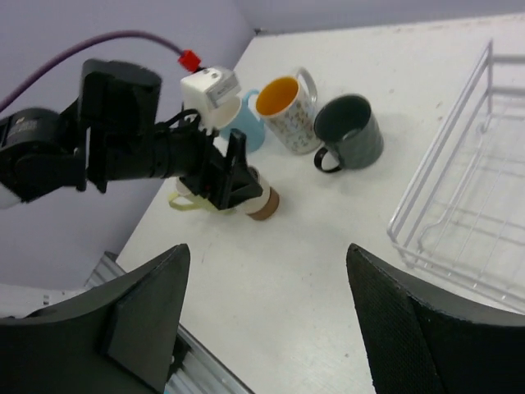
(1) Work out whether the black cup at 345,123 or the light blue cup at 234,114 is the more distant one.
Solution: The light blue cup.
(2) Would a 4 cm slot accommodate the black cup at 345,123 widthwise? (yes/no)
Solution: No.
